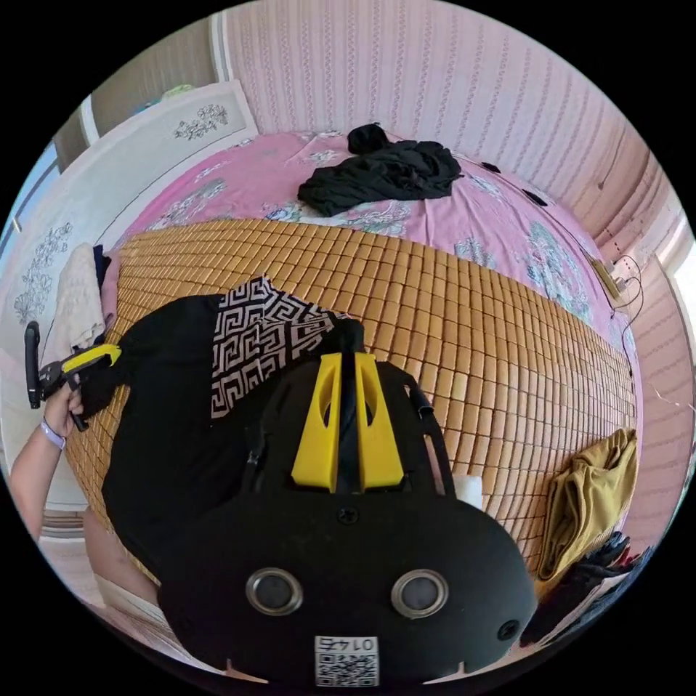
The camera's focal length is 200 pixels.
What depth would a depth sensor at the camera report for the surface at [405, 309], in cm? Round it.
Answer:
28 cm
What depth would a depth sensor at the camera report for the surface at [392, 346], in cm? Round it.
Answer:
25 cm
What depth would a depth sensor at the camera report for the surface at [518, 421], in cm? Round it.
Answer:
21 cm
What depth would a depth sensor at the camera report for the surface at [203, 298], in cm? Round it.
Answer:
28 cm
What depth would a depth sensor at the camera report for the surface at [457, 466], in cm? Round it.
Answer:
20 cm
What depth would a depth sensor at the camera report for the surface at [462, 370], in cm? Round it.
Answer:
24 cm
